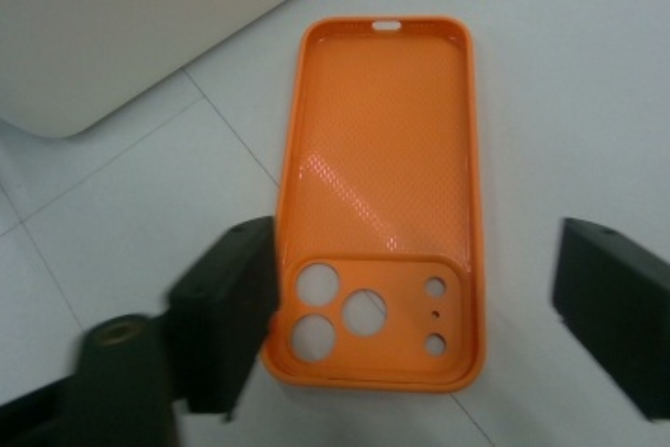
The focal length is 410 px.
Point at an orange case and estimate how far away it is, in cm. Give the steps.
Position in the image: (380, 203)
Opposite edges: (278, 203), (479, 203)
Size in the image = 479 - 278 = 201 px
True size ≈ 7.7 cm
Depth = focal length × true size / size in the image = 410 × 7.7 / 201 = 15.7 cm
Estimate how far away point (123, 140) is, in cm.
17.8
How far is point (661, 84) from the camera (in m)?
0.17
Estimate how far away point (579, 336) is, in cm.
8.8
